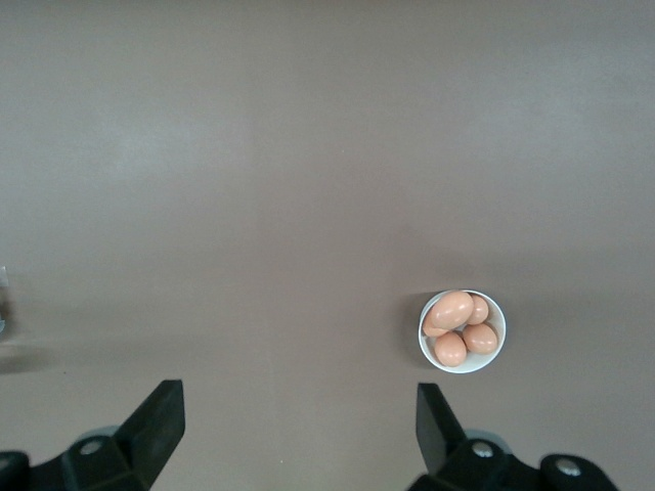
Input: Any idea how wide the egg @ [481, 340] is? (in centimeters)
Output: Approx. 4.3cm
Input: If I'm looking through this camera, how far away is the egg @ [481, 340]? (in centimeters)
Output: Approx. 53.5cm
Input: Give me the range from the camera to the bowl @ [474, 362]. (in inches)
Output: Approx. 21.6in
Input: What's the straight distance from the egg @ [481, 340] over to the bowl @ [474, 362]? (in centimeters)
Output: Approx. 3.8cm
